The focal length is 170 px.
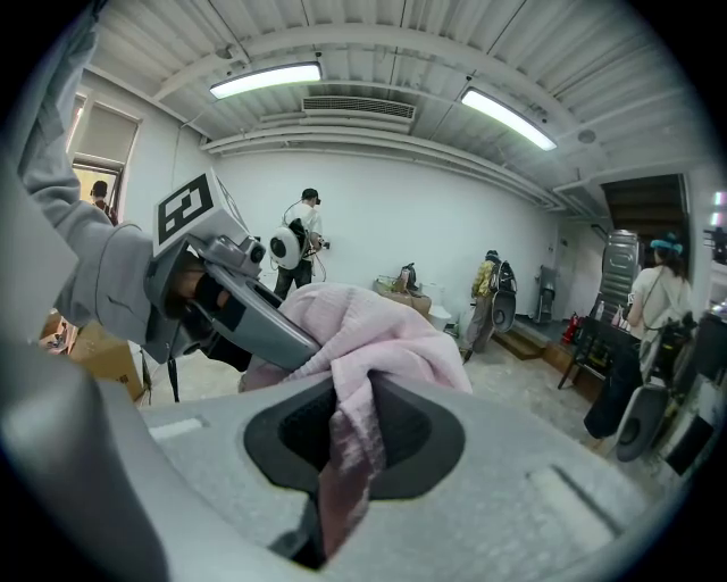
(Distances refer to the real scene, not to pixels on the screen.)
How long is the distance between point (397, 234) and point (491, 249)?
164.0cm

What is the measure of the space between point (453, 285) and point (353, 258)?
162.0 centimetres

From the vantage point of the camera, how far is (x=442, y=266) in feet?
8.065

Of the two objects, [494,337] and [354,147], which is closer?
[354,147]

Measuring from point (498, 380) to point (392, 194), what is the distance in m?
2.654

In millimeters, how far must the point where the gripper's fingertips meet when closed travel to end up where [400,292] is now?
1869

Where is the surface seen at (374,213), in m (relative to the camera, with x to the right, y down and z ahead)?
(0.211, -1.043, 2.318)

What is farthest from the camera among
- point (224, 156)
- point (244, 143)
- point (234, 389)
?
point (224, 156)

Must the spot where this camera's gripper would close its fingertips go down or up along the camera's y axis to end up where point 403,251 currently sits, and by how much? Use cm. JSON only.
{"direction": "up", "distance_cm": 56.2}

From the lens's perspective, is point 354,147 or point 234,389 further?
point 354,147

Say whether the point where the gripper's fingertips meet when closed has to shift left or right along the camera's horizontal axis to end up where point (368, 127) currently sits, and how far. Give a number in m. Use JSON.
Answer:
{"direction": "right", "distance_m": 0.122}

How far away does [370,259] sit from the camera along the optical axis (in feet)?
8.044

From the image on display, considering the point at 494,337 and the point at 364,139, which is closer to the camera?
the point at 364,139

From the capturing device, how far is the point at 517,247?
238.2 cm

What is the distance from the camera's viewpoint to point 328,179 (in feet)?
7.281

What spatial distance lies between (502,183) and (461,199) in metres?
0.809

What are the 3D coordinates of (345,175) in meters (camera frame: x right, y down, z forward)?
(-0.192, -1.591, 2.209)

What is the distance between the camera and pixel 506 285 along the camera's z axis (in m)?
1.694

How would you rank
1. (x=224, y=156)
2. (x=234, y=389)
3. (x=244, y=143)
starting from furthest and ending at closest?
(x=224, y=156)
(x=244, y=143)
(x=234, y=389)

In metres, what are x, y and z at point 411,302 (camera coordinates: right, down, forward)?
(0.553, 0.170, 1.767)

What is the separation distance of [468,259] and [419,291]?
0.997 m

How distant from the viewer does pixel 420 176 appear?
7.213 feet

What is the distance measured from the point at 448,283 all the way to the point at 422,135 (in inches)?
89.29

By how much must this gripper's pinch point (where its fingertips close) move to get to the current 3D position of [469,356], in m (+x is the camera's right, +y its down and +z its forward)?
(1.340, 0.788, 1.682)

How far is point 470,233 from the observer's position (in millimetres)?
2354

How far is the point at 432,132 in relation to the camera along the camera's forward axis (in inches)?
71.66

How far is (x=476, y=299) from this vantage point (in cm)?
197.1
